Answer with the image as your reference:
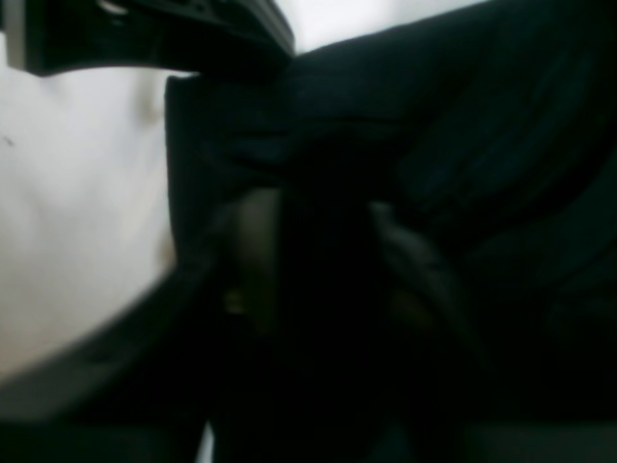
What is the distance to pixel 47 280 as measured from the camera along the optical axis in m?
0.176

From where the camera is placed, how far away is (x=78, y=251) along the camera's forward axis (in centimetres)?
17.6

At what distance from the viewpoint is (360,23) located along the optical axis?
176 mm

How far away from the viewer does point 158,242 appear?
0.173 metres

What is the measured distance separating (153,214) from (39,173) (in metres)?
0.067

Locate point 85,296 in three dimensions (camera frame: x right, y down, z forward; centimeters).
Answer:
(-10.9, 3.2, 17.3)

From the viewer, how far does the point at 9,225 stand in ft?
0.596

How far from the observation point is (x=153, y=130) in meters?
0.180

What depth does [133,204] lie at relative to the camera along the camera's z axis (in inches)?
6.95

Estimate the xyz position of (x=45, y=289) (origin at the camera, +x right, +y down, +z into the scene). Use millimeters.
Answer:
(-130, 29, 175)

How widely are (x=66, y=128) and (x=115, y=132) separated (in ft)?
0.090

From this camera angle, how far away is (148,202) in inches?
6.92

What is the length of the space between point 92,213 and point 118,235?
0.060ft

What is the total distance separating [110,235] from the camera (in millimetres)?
176

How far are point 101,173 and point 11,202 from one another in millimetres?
51

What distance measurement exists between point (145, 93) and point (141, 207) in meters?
0.059

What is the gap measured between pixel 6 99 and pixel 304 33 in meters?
0.164

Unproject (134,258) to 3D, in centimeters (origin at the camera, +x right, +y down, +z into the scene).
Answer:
(-8.5, 1.3, 17.4)
